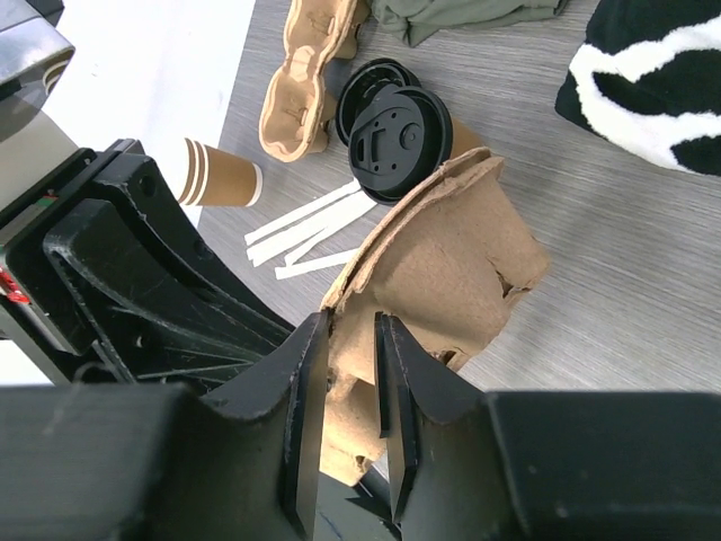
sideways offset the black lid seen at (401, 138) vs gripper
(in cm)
Looks like 3.0 cm right.
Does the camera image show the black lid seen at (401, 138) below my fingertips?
No.
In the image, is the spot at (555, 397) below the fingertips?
Yes.
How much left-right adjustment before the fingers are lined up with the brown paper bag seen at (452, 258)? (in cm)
Best guess: 3.4 cm right.
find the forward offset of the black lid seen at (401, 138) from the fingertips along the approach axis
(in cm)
Around 19.4 cm forward.
